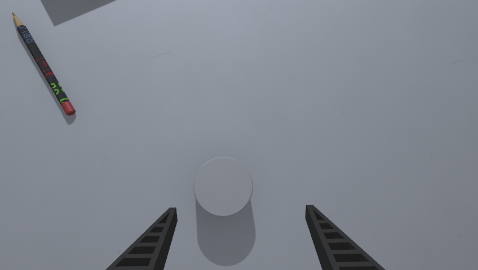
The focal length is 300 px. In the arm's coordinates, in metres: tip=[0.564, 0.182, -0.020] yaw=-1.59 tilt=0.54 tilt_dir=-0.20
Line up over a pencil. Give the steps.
Pencil: pixel (44, 67)
Spot straight below the gripper: (231, 206)
Offset right in the picture ≈ -0.176 m
Offset up in the picture ≈ 0.134 m
Picture right, in the arm's axes = (cos(yaw), sin(yaw)) = (cos(-1.59), sin(-1.59)) = (-0.019, -1.000)
Picture up, in the arm's axes = (-sin(yaw), cos(yaw)) = (1.000, -0.019)
Move = offset right × picture right + offset up × picture up = -0.176 × (-0.019, -1.000) + 0.134 × (1.000, -0.019) = (0.137, 0.173) m
Target = tip + move = (0.564, 0.182) + (0.137, 0.173) = (0.701, 0.355) m
Length of the move = √(0.137² + 0.173²) = 0.221 m
Already lined up (within 0.02 m)? 0.221 ≥ 0.02, so no
